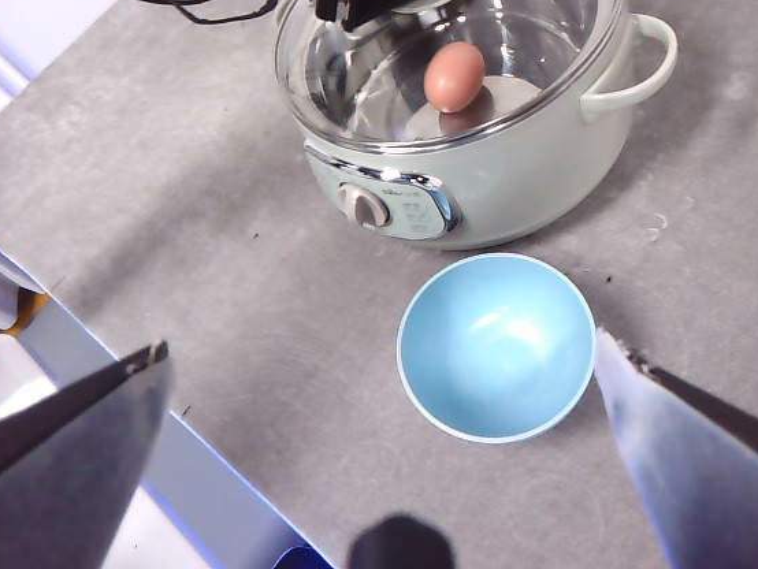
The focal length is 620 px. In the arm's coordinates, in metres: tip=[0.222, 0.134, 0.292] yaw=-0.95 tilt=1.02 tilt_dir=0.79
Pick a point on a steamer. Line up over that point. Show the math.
Steamer: pixel (517, 186)
Going straight down, the gripper lands at: (518, 564)
Error right in the picture ~ 0.033 m
Error up in the picture ~ 0.199 m
Picture right, in the arm's axes = (cos(yaw), sin(yaw)) = (cos(-0.95), sin(-0.95)) = (0.582, -0.813)
Picture up, in the arm's axes = (-sin(yaw), cos(yaw)) = (0.813, 0.582)
Move = error right * picture right + error up * picture up = 0.033 * (0.582, -0.813) + 0.199 * (0.813, 0.582) = (0.181, 0.089) m
Target = tip + move = (0.222, 0.134) + (0.181, 0.089) = (0.403, 0.223) m
Length of the move = sqrt(0.181**2 + 0.089**2) = 0.202 m
Lined up before the move (within 0.02 m)? 0.202 >= 0.02, so no
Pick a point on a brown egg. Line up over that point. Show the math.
Brown egg: pixel (452, 75)
Going straight down, the gripper lands at: (518, 564)
Error right in the picture ~ -0.002 m
Error up in the picture ~ 0.305 m
Picture right, in the arm's axes = (cos(yaw), sin(yaw)) = (cos(-0.95), sin(-0.95)) = (0.582, -0.813)
Picture up, in the arm's axes = (-sin(yaw), cos(yaw)) = (0.813, 0.582)
Move = error right * picture right + error up * picture up = -0.002 * (0.582, -0.813) + 0.305 * (0.813, 0.582) = (0.247, 0.179) m
Target = tip + move = (0.222, 0.134) + (0.247, 0.179) = (0.469, 0.313) m
Length of the move = sqrt(0.247**2 + 0.179**2) = 0.305 m
Lined up before the move (within 0.02 m)? 0.305 >= 0.02, so no
